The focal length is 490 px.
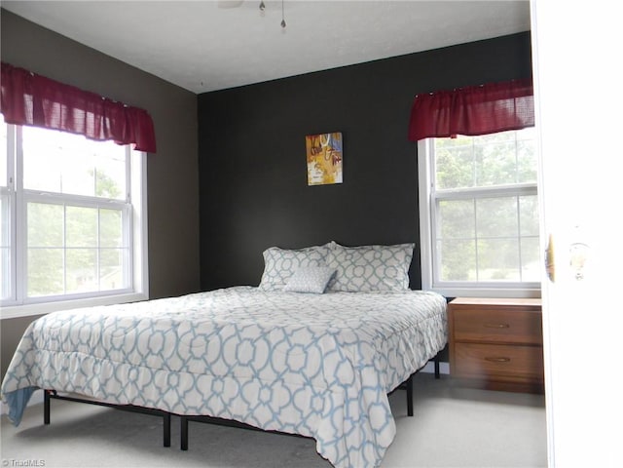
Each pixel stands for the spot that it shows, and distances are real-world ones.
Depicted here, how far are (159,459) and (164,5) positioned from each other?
2.84 metres

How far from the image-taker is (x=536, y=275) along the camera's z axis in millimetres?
3910

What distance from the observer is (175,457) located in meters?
2.44

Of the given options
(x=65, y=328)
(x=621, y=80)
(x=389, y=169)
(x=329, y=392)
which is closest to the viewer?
(x=621, y=80)

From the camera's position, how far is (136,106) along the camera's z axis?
174 inches

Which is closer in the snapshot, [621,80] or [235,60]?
[621,80]

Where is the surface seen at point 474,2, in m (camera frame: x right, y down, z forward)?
(1.13, -1.61, 3.43)

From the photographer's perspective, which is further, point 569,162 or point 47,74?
point 47,74

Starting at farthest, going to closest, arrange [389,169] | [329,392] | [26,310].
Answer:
[389,169], [26,310], [329,392]

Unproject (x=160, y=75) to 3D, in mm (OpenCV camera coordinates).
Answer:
(-1432, -1496, 4664)

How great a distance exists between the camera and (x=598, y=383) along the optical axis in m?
0.47

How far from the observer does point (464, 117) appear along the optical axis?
13.1 feet

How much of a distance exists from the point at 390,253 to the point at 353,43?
176 cm

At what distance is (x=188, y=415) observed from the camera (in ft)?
7.82

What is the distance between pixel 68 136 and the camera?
3.87 m

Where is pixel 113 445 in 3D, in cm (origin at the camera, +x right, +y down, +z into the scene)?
(-105, 111, 261)

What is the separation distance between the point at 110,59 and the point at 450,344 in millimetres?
3592

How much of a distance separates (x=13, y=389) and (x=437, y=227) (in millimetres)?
3261

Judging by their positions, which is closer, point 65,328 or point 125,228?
point 65,328

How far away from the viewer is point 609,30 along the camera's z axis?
47 cm

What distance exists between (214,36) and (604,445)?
3968mm

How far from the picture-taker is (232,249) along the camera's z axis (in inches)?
200

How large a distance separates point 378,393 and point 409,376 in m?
0.74
